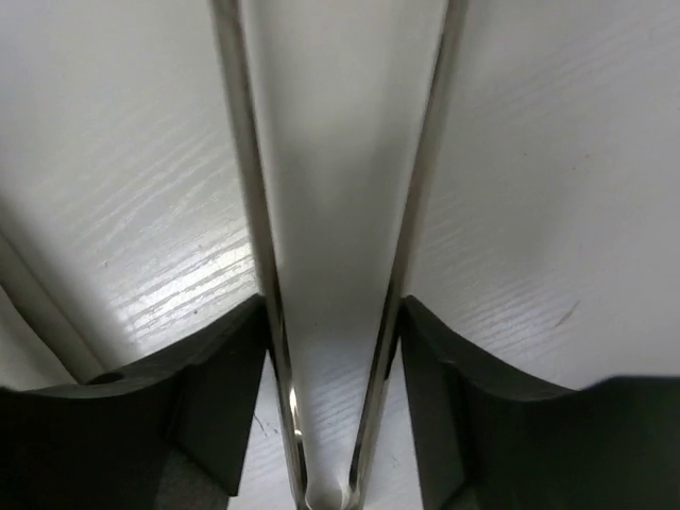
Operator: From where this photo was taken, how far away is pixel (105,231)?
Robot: Approximately 5.6 inches
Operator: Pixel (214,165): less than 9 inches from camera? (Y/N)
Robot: Y
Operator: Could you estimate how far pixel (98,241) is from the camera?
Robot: Approximately 5.7 inches
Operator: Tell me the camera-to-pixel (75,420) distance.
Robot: Approximately 1.6 inches
